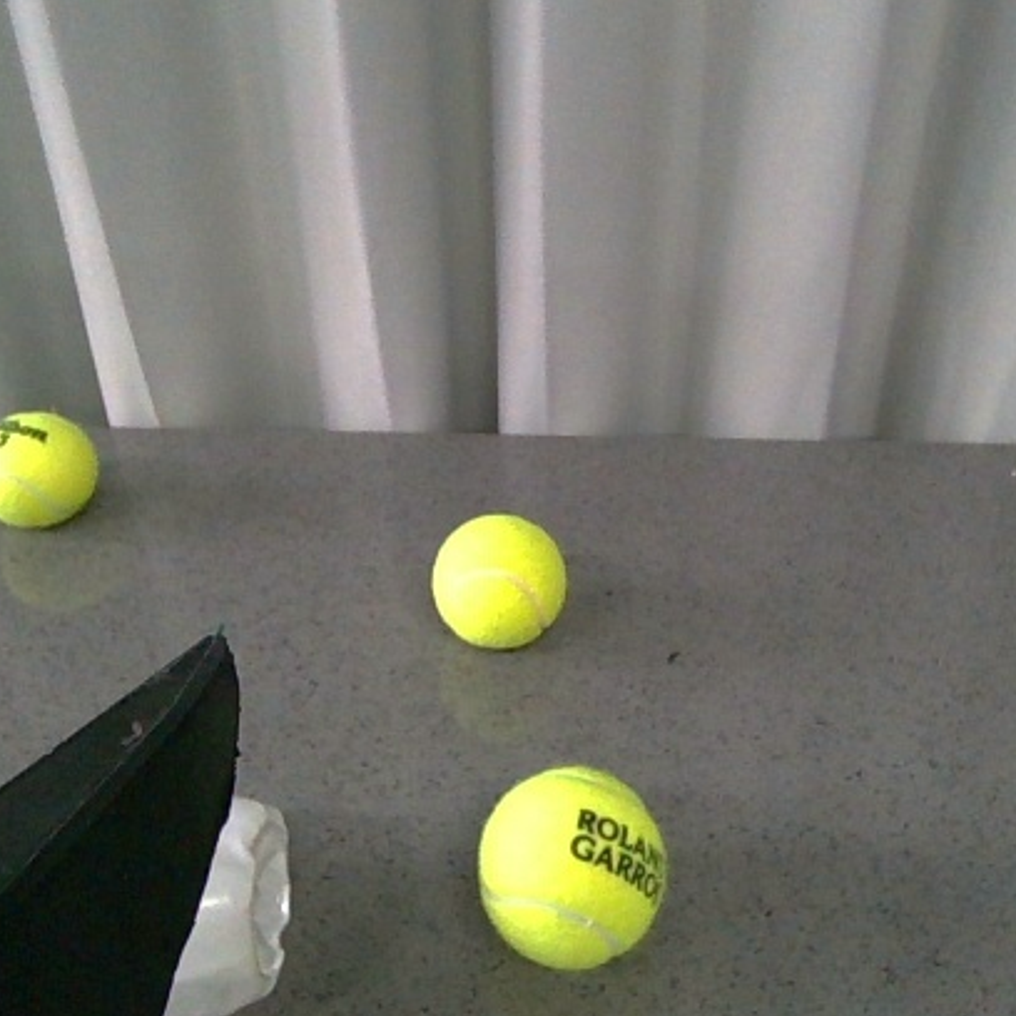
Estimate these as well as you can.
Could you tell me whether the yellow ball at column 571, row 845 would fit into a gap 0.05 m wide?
no
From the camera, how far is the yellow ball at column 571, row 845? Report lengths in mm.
around 333 mm
